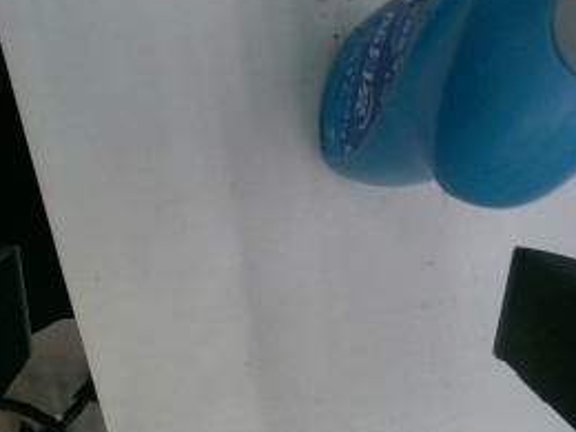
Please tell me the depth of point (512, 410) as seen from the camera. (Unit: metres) The camera is 0.338 metres from point (512, 410).
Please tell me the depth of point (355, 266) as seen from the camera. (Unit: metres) The camera is 0.306 metres from point (355, 266).
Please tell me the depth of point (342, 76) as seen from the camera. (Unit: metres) The camera is 0.251 metres from point (342, 76).
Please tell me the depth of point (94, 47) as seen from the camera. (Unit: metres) The camera is 0.262 metres from point (94, 47).
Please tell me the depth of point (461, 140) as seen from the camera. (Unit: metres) The camera is 0.142 metres from point (461, 140).
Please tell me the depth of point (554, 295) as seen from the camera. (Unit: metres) The camera is 0.087 metres from point (554, 295).
